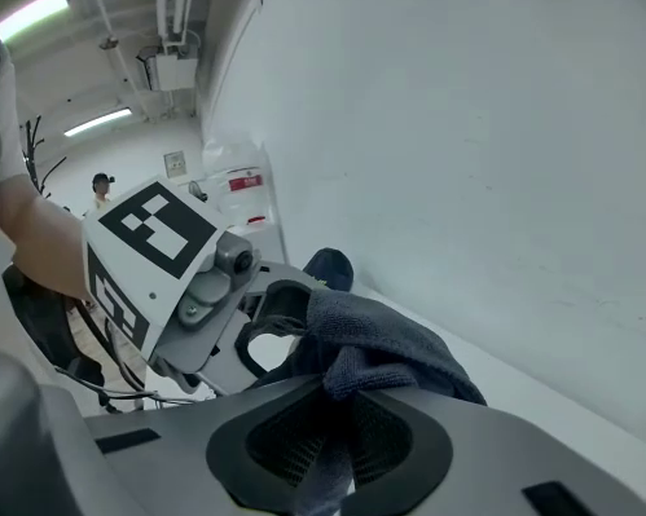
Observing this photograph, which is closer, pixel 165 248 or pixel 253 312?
pixel 165 248

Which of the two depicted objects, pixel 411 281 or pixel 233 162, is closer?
pixel 411 281

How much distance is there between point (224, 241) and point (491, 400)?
440 millimetres

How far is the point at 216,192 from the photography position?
1.00 metres

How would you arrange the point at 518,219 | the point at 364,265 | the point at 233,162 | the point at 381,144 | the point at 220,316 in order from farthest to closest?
the point at 233,162 > the point at 364,265 > the point at 381,144 > the point at 518,219 > the point at 220,316

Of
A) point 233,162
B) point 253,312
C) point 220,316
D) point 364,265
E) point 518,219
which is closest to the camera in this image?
point 220,316

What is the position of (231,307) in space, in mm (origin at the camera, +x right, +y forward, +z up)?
(-66, 132, -34)

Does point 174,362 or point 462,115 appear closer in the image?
point 174,362

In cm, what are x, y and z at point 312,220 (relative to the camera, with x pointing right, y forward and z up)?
(-4.3, 78.7, 15.1)

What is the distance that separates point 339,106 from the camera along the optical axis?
19.14 inches

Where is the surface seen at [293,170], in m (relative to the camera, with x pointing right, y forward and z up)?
(-0.131, 0.815, 0.378)

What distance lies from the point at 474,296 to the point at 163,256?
458 millimetres

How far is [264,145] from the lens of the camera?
1020mm

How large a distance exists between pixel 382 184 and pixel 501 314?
0.39 metres

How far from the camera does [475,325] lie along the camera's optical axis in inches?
12.82

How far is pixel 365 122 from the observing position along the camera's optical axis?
433 millimetres

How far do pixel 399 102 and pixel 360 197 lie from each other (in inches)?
9.97

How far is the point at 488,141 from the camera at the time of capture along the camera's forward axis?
23.2 centimetres

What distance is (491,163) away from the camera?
0.24m

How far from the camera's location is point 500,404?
198mm

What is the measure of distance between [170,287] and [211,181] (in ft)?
3.71

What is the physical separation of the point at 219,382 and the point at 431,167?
0.44 metres

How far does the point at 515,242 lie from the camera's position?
0.779 feet
